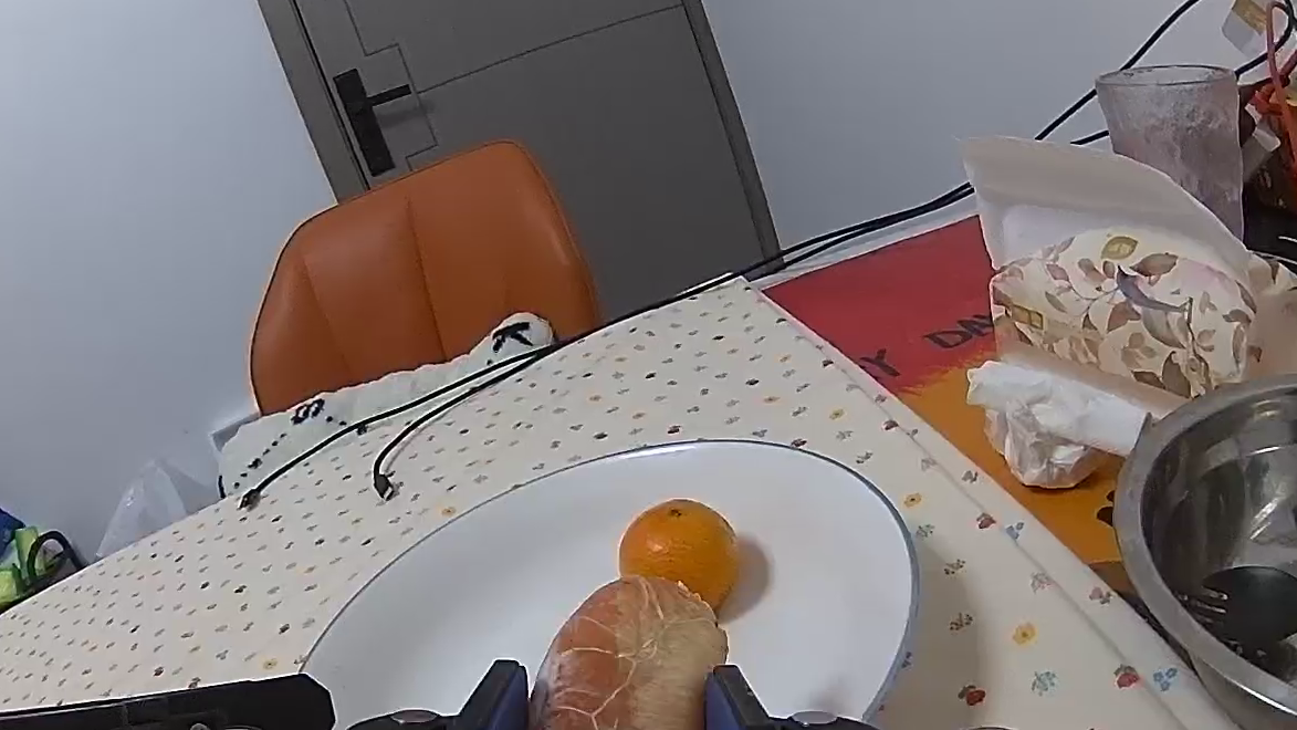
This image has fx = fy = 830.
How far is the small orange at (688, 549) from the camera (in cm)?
27.7
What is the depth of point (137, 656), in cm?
41.3
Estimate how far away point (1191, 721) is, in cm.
16.8
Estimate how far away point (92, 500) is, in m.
1.714
